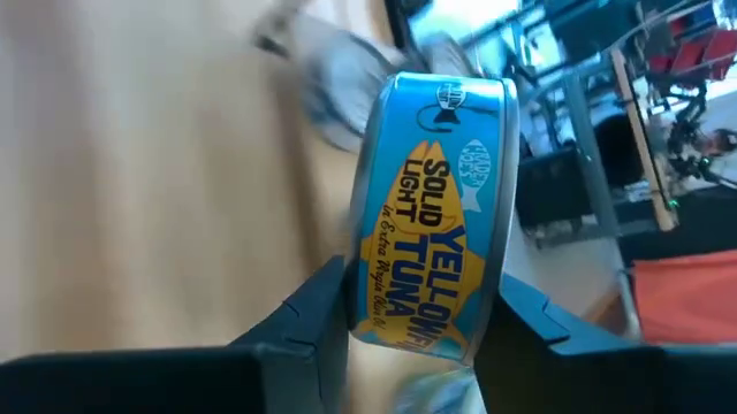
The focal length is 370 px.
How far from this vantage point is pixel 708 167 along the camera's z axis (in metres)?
2.743

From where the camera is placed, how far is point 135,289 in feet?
0.701

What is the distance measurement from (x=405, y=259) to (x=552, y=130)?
3350 millimetres

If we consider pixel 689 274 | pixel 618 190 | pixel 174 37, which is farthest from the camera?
pixel 689 274

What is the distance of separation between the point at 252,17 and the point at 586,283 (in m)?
3.879

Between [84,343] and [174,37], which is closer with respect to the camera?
[84,343]

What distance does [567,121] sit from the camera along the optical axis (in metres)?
2.987

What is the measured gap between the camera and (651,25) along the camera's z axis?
9.156 feet

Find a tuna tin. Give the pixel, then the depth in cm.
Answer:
(432,219), 7.8 cm

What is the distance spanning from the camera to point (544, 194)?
8.586 ft

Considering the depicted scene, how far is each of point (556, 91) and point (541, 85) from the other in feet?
0.575

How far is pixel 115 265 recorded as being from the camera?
0.687 feet

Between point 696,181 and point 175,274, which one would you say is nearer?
point 175,274

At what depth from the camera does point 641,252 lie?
4051mm

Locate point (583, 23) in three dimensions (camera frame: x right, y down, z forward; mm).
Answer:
(1728, -1548, 3101)

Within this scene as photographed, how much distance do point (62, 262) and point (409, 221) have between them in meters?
0.207

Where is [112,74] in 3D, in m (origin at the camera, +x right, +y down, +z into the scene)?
(-0.164, -0.083, 0.230)

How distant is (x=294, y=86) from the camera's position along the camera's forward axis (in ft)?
0.928
